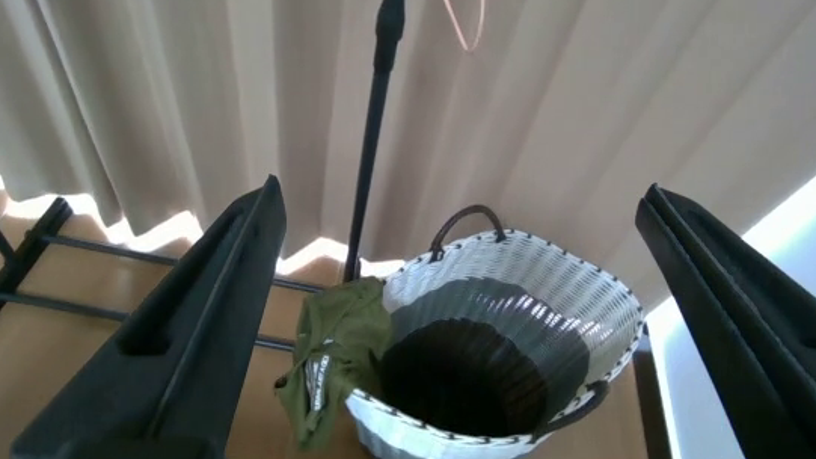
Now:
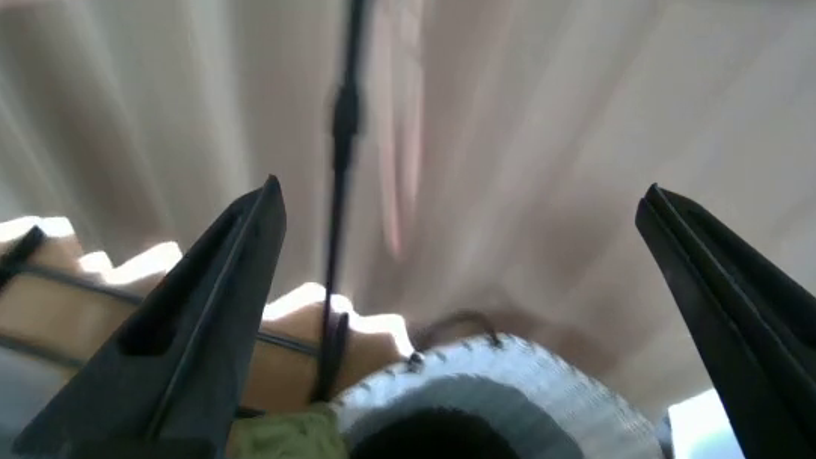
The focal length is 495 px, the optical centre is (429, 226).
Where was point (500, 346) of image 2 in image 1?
[504, 241]
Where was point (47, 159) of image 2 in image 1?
[87, 123]
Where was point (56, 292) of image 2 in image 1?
[89, 259]
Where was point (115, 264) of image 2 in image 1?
[138, 233]
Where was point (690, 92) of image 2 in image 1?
[630, 4]
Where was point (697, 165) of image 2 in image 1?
[643, 70]
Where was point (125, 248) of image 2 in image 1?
[149, 217]
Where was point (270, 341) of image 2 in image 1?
[291, 287]
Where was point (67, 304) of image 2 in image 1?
[100, 268]
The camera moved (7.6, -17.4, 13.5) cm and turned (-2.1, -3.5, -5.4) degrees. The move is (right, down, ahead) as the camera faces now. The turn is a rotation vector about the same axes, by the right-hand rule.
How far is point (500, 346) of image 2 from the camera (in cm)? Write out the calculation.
Same point in image 1: (504, 241)
Lens distortion: small
With the camera's turn undone = (504, 241) rotated by (2.1, 3.5, 5.4) degrees = (534, 231)
Shift in y = 231 - 346 = -115 px
Pixels from centre = 231 - 226 = 5 px
Depth = (focal length * move down - pixels from centre * move ahead) / shift = (495 * (-17.4) - 5 * 13.5) / (-115) = (-8613 - 67.5) / (-115) = -8680.5 / (-115) = 75.5 cm
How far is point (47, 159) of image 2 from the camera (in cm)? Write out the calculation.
Same point in image 1: (87, 123)
Lens distortion: small
With the camera's turn undone = (87, 123) rotated by (2.1, 3.5, 5.4) degrees = (139, 79)
Shift in x = 139 - 47 = 92 px
Pixels from centre = 139 - 429 = -290 px
Depth = (focal length * move right - pixels from centre * move ahead) / shift = (495 * 7.6 - (-290) * 13.5) / 92 = (3762 - (-3915)) / 92 = 7677 / 92 = 83.4 cm
